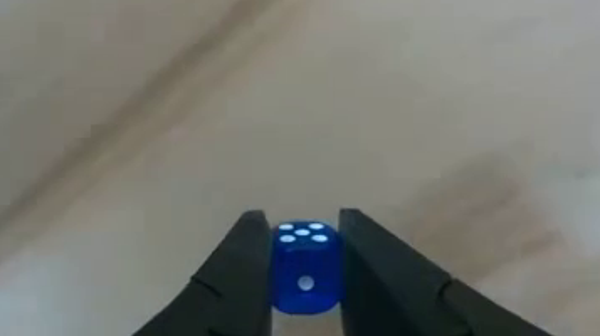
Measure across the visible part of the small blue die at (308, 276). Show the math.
Actual size ≈ 1.7 cm
Edges: (308, 220), (308, 315)
Size in the image = 315 - 220 = 95 px
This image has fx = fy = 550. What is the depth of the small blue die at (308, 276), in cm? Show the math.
Distance from the camera = focal length × actual size / size in the image = 550 × 1.7 / 95 = 9.8 cm
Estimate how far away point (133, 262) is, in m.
0.120
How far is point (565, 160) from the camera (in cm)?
12.5
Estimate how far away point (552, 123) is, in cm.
12.3
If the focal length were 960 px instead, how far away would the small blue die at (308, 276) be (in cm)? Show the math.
Distance from the camera = focal length × actual size / size in the image = 960 × 1.7 / 95 = 17.2 cm
